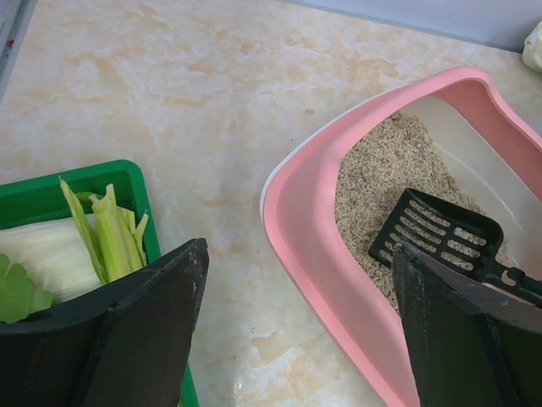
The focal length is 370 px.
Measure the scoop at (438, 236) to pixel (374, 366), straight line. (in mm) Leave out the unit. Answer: 178
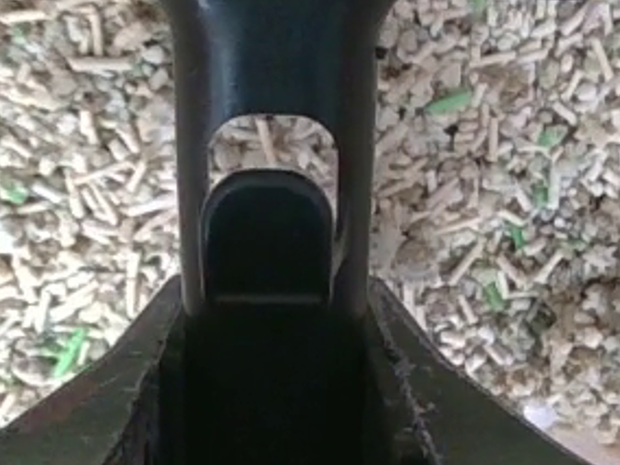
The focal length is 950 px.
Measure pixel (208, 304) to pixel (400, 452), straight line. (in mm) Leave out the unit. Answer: 34
